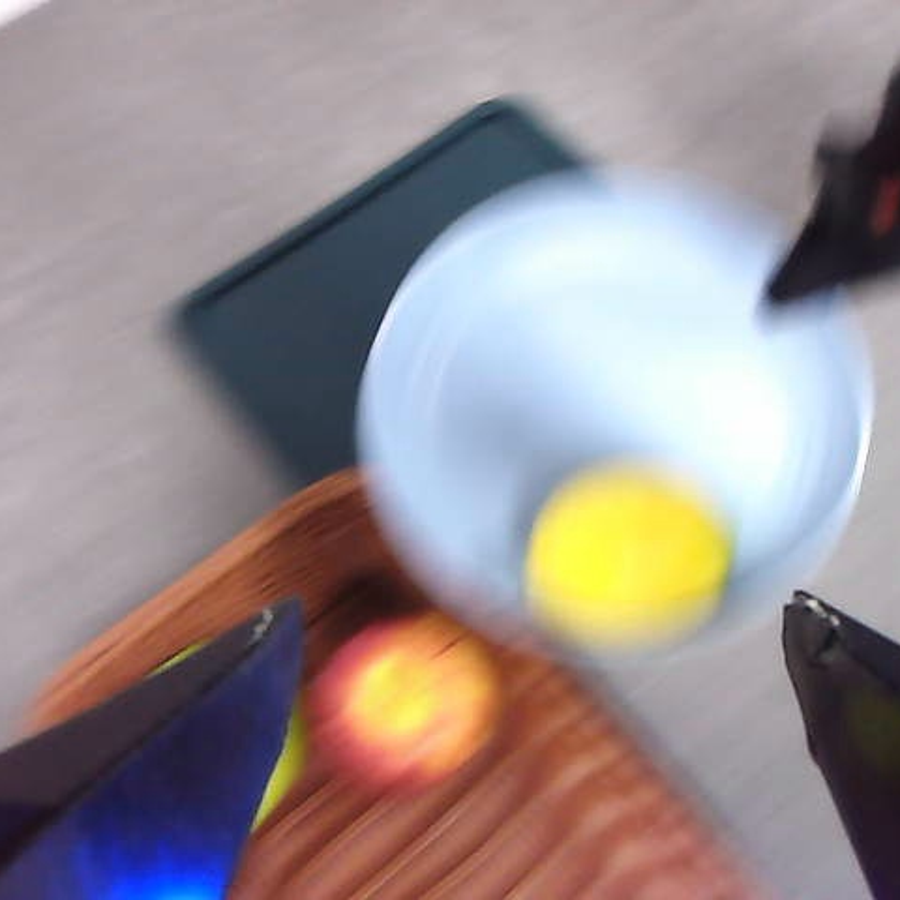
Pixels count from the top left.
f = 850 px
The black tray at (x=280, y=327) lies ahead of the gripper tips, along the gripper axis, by 389 mm.
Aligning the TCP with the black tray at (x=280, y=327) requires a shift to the left.
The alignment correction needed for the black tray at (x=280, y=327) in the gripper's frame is 159 mm left and 37 mm down.
